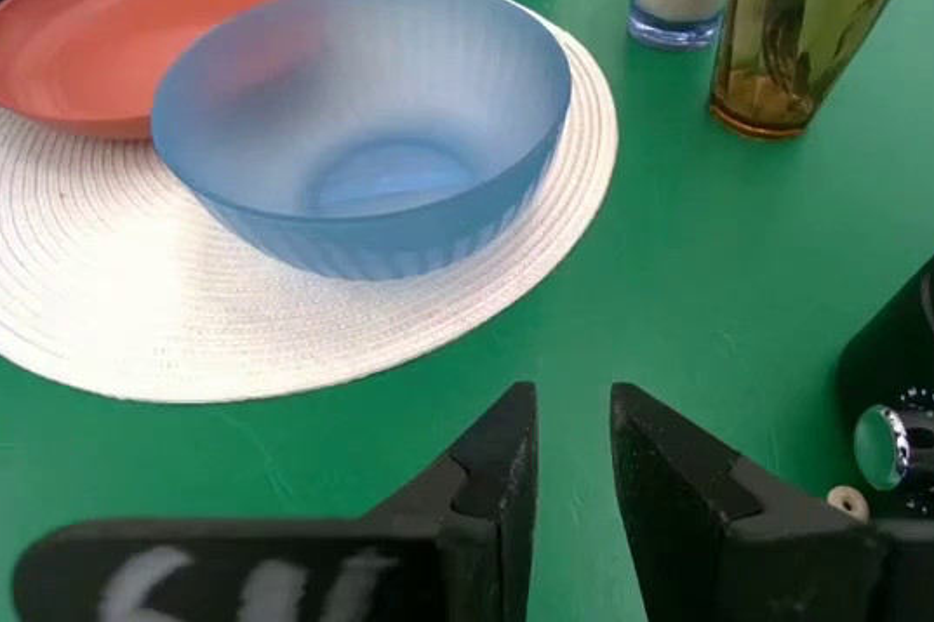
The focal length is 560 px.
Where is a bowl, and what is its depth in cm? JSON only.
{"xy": [359, 120], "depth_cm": 31.3}
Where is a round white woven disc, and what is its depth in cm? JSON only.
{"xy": [119, 294], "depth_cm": 25.6}
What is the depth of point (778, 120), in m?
0.31
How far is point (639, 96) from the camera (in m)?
0.35
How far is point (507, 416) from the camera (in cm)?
8.8
